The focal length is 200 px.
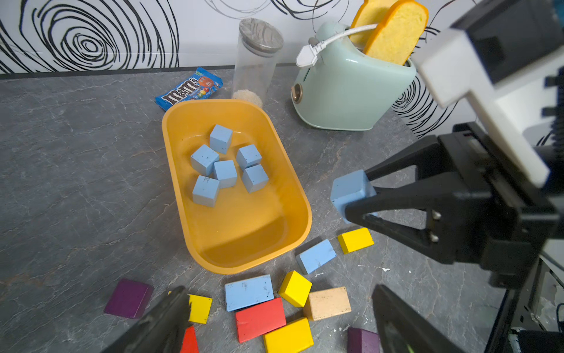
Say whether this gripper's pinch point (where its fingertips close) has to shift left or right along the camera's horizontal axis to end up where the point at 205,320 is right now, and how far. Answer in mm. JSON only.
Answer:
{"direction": "left", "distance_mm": 86}

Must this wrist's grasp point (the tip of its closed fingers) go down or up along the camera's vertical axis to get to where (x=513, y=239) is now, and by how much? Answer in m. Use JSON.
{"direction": "up", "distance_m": 0.020}

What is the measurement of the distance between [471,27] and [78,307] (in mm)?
374

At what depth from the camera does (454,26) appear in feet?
0.330

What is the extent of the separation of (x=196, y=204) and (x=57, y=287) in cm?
15.6

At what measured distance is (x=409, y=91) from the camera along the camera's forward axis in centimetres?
65.3

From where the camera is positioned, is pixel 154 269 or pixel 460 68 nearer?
pixel 460 68

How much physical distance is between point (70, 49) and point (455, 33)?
0.529 metres

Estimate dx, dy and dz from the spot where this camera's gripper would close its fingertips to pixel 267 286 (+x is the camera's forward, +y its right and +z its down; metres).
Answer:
(0.166, -0.017, 0.084)

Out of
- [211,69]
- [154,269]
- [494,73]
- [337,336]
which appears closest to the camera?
[494,73]

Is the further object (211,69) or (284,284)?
(211,69)

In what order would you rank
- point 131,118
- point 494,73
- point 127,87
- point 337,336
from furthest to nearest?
1. point 127,87
2. point 131,118
3. point 337,336
4. point 494,73

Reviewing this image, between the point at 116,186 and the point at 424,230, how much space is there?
35.9 centimetres

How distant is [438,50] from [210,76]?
421mm

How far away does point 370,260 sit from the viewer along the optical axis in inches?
13.72

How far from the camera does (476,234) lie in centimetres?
12.3

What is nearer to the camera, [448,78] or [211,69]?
[448,78]

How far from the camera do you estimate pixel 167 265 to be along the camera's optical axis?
0.816ft

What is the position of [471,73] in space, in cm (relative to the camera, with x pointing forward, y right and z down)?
(9.7, 9.4, -4.8)

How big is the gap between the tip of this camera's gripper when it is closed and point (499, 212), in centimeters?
13.0

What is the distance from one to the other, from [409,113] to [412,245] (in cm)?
67.2

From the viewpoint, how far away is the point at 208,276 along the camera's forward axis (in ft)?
0.844

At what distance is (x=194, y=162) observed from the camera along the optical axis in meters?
0.300

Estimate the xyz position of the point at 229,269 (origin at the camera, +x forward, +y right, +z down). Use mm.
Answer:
(208, -54, 91)

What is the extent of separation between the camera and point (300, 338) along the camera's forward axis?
0.246 meters

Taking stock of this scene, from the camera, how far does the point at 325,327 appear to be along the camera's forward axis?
10.81 inches

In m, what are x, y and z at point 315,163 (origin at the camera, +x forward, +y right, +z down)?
(0.419, 0.075, -0.029)
